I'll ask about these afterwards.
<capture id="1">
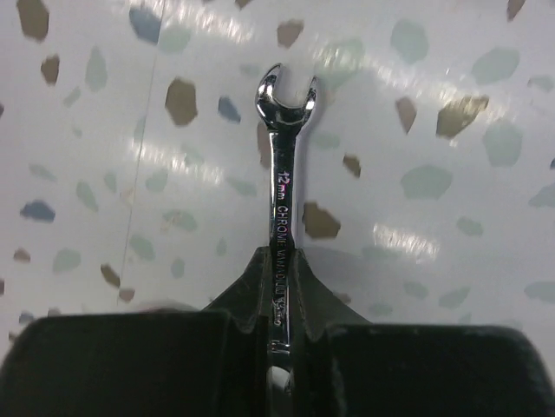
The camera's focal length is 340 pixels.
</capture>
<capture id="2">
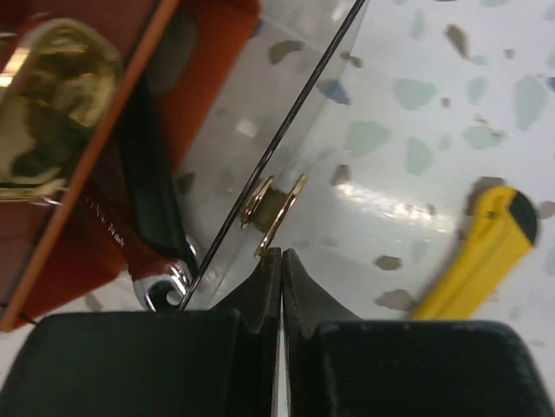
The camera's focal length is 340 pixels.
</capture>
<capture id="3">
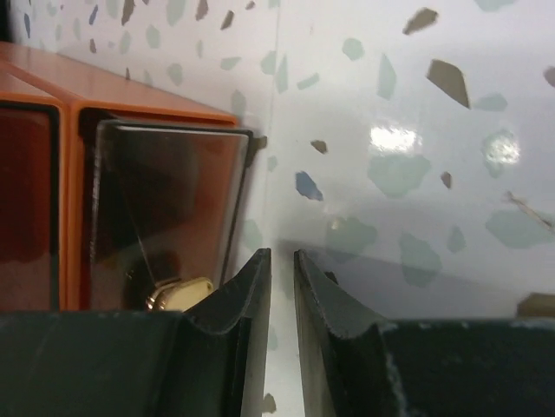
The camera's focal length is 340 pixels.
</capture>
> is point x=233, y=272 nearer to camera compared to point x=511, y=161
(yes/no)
No.
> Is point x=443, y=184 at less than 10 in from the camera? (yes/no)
Yes.
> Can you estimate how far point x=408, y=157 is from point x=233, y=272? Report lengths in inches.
4.2 in.
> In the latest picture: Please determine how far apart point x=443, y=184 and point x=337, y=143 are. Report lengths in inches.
1.7 in.
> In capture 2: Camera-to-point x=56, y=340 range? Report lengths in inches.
1.3 in.
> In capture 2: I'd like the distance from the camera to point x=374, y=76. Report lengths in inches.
6.8 in.
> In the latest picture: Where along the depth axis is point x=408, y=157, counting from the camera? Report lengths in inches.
4.7 in.
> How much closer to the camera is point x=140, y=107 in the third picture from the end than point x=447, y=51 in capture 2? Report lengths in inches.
1.0 in.
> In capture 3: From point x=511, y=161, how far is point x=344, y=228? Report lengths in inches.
2.4 in.
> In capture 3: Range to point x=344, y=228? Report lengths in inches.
5.4 in.
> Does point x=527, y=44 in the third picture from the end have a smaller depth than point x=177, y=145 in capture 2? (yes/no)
Yes.
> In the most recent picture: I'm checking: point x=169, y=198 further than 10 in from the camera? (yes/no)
No.
